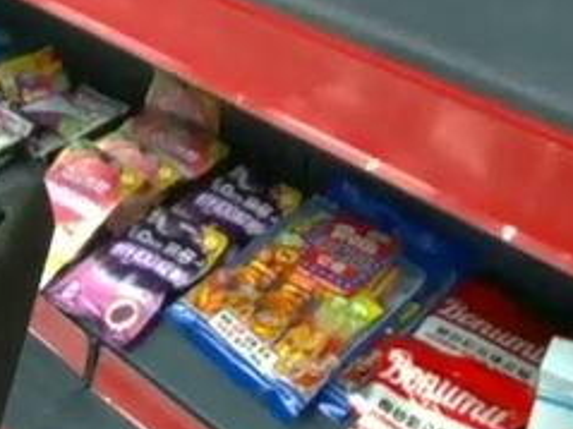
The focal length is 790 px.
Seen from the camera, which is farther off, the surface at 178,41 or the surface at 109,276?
the surface at 109,276
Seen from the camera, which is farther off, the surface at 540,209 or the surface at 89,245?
the surface at 89,245
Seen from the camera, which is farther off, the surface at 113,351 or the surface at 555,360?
the surface at 113,351
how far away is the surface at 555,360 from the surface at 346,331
17.1 cm
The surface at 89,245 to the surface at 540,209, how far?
61.2 cm
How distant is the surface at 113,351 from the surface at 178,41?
42.9 cm
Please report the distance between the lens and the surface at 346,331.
68.1 cm
